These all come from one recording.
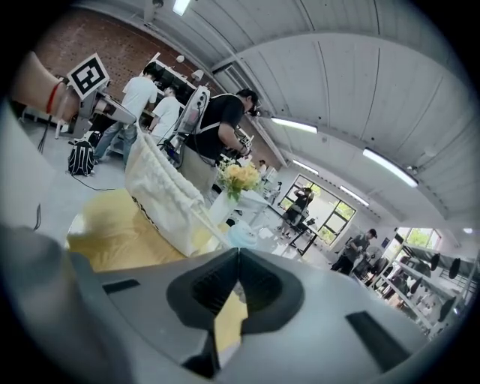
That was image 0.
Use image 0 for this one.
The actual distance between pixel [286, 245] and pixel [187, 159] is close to 331 cm.
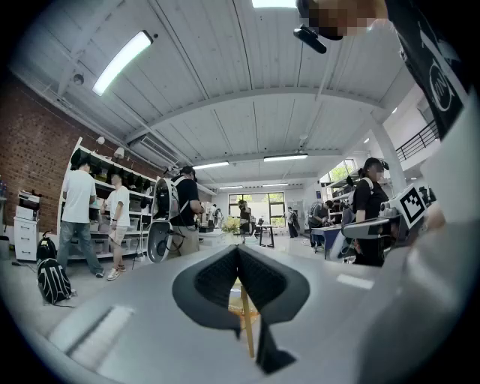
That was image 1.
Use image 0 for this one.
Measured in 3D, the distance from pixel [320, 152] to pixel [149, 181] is 438 cm.
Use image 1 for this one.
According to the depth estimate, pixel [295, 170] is 462 cm from the camera.
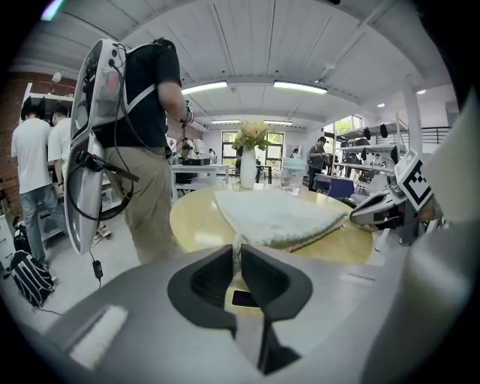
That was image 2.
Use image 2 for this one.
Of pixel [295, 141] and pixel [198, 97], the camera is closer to pixel [198, 97].
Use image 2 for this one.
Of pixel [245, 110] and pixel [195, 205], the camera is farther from pixel [245, 110].
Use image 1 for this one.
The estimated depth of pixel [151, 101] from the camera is 145 cm.
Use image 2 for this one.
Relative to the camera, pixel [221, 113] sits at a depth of 412 cm.
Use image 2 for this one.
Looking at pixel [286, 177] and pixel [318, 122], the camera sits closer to pixel [286, 177].
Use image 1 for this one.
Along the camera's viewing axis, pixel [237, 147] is 316 cm out.
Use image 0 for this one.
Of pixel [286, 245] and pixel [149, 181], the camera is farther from pixel [286, 245].
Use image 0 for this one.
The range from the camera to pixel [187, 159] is 84 cm.
